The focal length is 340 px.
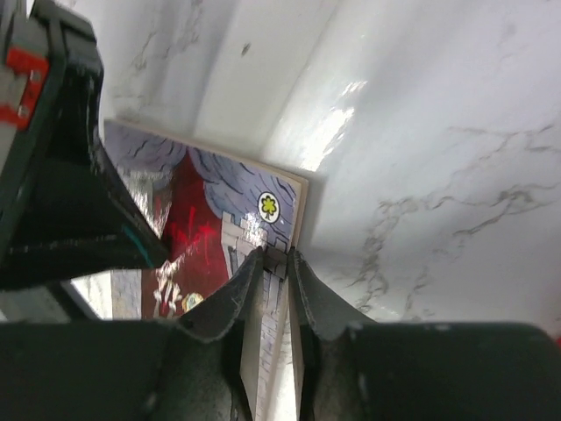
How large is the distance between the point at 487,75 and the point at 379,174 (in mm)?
44

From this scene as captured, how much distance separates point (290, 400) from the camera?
0.176 metres

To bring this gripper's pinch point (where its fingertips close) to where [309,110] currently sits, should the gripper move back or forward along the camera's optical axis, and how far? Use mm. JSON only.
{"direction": "back", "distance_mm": 18}

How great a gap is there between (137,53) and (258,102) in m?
0.078

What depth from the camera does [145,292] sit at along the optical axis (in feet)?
0.725

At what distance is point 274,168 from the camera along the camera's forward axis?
14.5 cm

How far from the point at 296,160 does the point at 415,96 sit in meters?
0.050

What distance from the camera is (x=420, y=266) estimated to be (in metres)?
0.124

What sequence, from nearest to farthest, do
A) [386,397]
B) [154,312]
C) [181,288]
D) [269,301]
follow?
[386,397] < [269,301] < [181,288] < [154,312]

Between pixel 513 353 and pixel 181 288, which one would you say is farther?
pixel 181 288

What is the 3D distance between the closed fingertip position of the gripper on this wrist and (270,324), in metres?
0.036

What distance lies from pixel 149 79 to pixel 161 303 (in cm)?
13.1

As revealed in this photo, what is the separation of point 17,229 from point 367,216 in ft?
0.431

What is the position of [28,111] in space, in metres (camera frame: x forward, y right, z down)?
(0.093, -0.069, -0.027)

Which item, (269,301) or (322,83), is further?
(269,301)

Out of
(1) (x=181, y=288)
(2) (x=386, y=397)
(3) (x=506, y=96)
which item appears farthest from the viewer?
(1) (x=181, y=288)

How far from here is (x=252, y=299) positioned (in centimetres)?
9.6

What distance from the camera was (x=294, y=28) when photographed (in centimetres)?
12.6

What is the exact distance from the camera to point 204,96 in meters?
0.156

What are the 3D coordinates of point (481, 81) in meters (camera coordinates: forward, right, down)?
(0.100, 0.060, -0.038)

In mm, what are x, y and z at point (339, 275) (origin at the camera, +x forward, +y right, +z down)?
(143, 25, 27)

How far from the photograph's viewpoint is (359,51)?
0.379 feet

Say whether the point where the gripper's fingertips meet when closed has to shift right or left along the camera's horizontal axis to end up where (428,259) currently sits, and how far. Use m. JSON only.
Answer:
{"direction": "right", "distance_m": 0.055}

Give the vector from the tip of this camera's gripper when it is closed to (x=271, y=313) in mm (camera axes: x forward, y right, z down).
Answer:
(12, -2, 27)

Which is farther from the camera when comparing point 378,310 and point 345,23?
point 378,310

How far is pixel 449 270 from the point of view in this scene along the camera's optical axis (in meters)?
0.119

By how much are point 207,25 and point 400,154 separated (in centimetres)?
9.8
